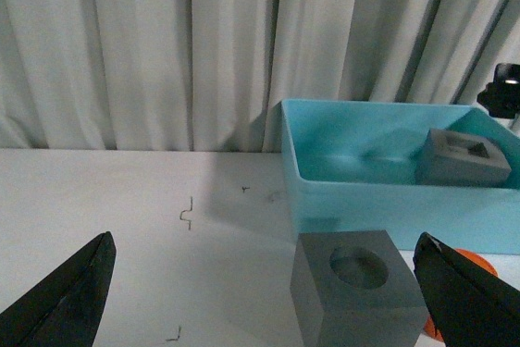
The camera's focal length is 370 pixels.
(1) The gripper must shift which way to line up with the round-hole cube, left or right? Reply in plain English.
Solution: It's right for the round-hole cube.
(2) From the wrist camera's point of view, how high or low is the round-hole cube relative to the gripper's aim? Reply in plain English.
Solution: Approximately 17.8 centimetres down.
(3) Estimate depth: the round-hole cube. Reply in plain English.
Solution: 28.9 centimetres.
